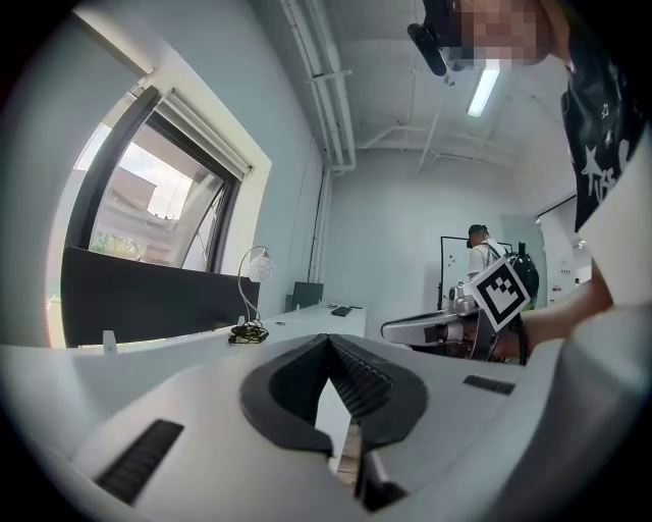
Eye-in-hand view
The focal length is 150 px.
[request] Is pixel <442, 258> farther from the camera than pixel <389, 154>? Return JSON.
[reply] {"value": false}
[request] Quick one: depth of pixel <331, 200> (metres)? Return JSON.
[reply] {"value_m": 2.27}
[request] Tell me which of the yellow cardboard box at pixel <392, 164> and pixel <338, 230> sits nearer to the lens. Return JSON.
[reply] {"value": null}
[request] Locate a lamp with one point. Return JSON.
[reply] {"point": [263, 268]}
